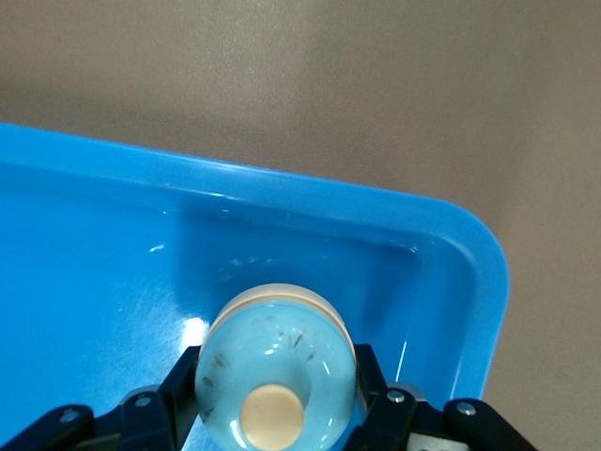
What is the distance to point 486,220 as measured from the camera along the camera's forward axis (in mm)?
170

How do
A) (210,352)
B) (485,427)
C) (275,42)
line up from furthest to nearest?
(275,42) > (210,352) > (485,427)

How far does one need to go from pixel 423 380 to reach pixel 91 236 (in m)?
0.16

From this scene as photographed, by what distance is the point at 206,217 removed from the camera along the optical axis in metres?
0.16

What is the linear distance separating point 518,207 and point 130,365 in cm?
19.7

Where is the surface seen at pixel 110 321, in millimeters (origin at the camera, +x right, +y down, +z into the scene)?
(-88, 44, 166)

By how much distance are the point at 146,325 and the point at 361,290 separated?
0.329ft

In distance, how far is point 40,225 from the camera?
0.16 metres

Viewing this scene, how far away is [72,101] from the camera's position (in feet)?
0.51

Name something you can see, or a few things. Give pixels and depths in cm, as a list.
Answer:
- blue bell (278, 362): 11.8 cm

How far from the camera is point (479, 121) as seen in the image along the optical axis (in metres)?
0.16

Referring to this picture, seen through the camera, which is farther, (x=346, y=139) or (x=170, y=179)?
(x=346, y=139)

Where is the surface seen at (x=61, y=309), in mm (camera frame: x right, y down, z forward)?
(-110, 38, 164)

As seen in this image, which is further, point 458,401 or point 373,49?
point 373,49

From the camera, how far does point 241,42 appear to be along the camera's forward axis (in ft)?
0.51

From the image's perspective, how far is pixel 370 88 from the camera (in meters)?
0.16

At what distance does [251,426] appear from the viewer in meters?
0.11

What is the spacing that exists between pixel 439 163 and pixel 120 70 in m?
0.15
